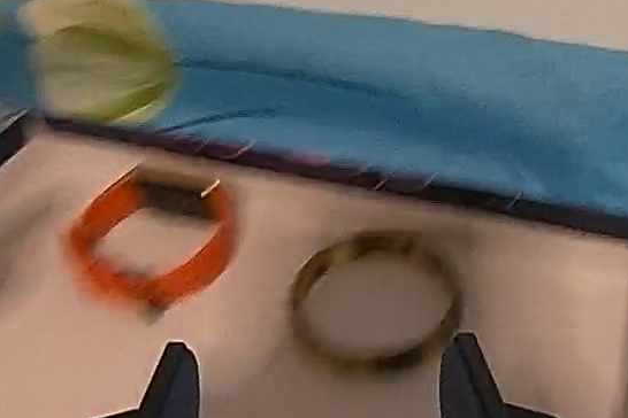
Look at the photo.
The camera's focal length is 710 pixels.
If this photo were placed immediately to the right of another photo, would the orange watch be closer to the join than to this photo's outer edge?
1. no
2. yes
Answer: 2
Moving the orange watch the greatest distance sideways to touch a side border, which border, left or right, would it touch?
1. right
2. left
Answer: 1
